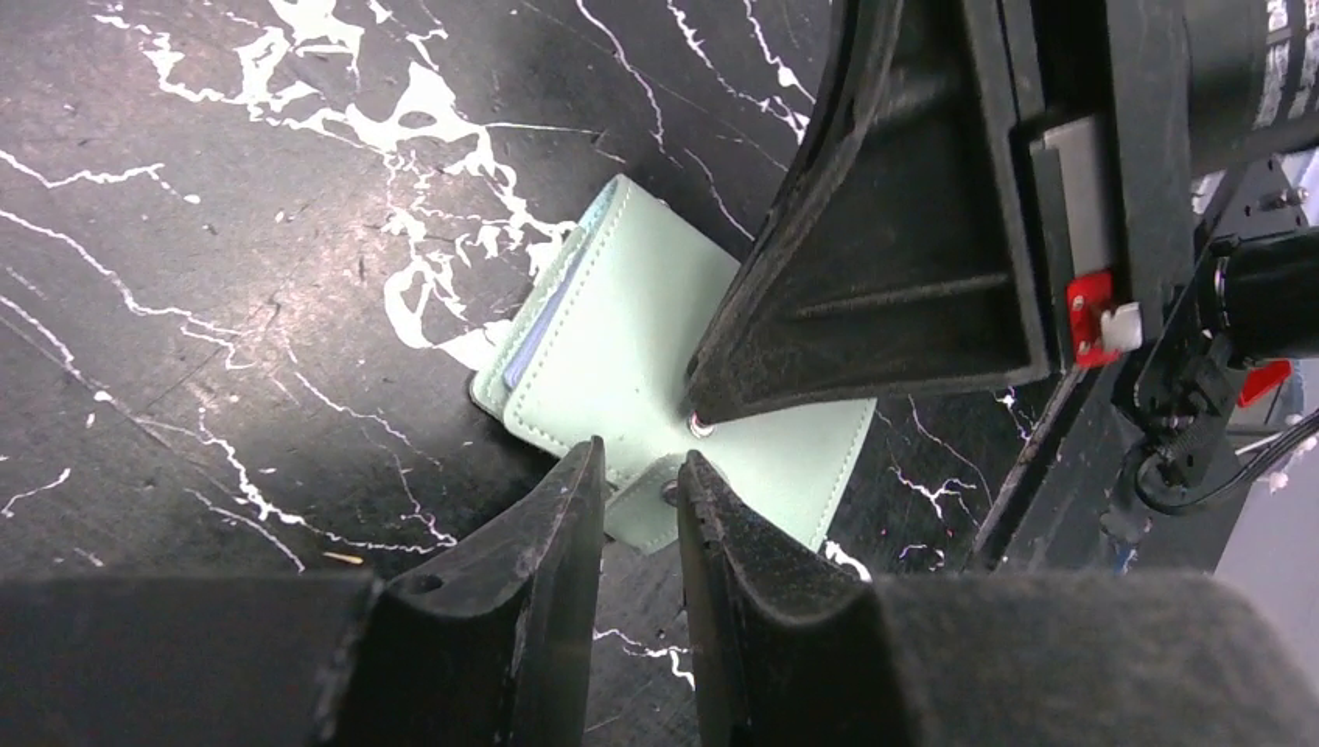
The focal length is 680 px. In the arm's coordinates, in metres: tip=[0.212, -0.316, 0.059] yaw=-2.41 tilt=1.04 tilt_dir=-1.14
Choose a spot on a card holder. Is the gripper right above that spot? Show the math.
Card holder: pixel (579, 382)
Going straight down, the gripper lands at: (567, 456)
Gap right in the image ~ -0.002 m
Gap up in the image ~ 0.020 m
Image right, in the arm's axes = (cos(yaw), sin(yaw)) = (cos(-2.41), sin(-2.41)) = (-0.744, -0.668)
Image up, in the arm's axes = (-sin(yaw), cos(yaw)) = (0.668, -0.744)
Move = gap right * image right + gap up * image up = -0.002 * (-0.744, -0.668) + 0.020 * (0.668, -0.744) = (0.015, -0.014) m
New position = tip + move = (0.212, -0.316) + (0.015, -0.014) = (0.227, -0.330) m
Distance to move = sqrt(0.015**2 + (-0.014)**2) = 0.021 m
Lined up (within 0.02 m)? 0.021 >= 0.02, so no
